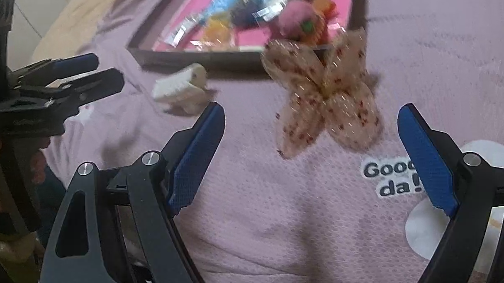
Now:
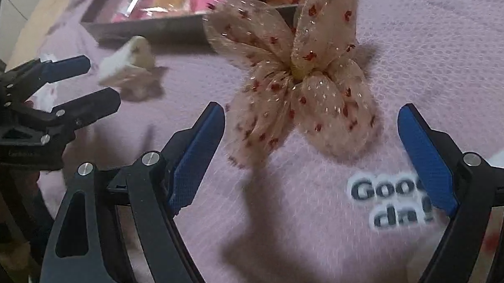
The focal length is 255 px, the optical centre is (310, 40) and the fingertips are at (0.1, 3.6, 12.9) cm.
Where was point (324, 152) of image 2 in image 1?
[344, 145]
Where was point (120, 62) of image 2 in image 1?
[180, 84]
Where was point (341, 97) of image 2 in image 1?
[356, 107]
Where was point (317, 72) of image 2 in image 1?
[340, 91]
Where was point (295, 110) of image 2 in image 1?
[324, 117]
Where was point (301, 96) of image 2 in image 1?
[329, 107]
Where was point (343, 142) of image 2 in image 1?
[357, 137]
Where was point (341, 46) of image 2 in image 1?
[356, 74]
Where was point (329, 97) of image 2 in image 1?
[349, 106]
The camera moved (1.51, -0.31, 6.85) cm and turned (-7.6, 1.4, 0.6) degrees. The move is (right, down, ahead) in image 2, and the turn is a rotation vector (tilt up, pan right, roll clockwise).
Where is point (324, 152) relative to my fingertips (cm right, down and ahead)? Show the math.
Same point in image 1: (344, 145)
Lens distortion: small
Corrected for the turn = (344, 145) rotated by (7.6, -1.4, -0.6) degrees = (337, 107)
Parallax in y = 107 - 152 = -45 px
Pixels from centre = 107 - 40 = 67 px
Depth = (focal length * move down - pixels from centre * move ahead) / parallax = (255 * (-0.31) - 67 * 6.85) / (-45) = (-79.05 - 458.95) / (-45) = -538 / (-45) = 12.0 cm
Right of the camera ≈ 0.7 cm
Down from the camera ≈ 5.7 cm
From the fingertips = (right, down, depth) - fingertips = (0.7, 5.7, 12.0) - (0.1, 3.6, 12.9) = (0.6, 2.1, -0.9) cm
Between the fingers? maybe
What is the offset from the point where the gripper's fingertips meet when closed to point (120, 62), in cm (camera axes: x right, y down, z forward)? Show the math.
Same point in image 1: (180, 84)
Lens distortion: too large to triangulate
Depth ≈ 15.4 cm
Right of the camera ≈ -14.5 cm
Down from the camera ≈ 1.7 cm
From the fingertips = (right, down, depth) - fingertips = (-14.5, 1.7, 15.4) - (0.1, 3.6, 12.9) = (-14.6, -1.9, 2.5) cm
Between the fingers? no
